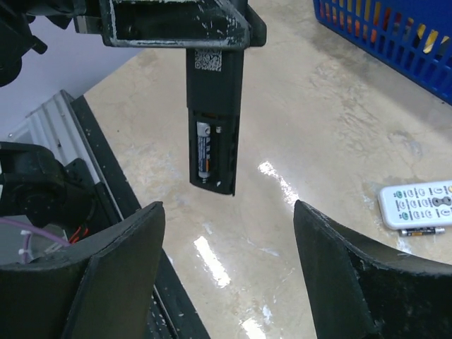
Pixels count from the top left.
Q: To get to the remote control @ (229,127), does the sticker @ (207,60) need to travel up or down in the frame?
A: down
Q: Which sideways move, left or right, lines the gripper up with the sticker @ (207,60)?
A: left
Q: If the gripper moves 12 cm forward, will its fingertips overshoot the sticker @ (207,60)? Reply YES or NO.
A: YES
